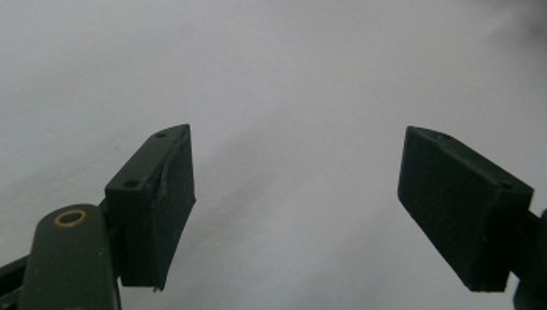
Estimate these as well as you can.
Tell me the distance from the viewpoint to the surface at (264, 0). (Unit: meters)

0.218 m

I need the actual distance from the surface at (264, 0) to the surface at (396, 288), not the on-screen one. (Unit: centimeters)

18.3 cm

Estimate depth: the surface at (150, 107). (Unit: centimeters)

16.1 cm

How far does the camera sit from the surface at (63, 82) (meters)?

0.152 m

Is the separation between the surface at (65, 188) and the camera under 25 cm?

yes

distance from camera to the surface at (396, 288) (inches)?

6.4 in

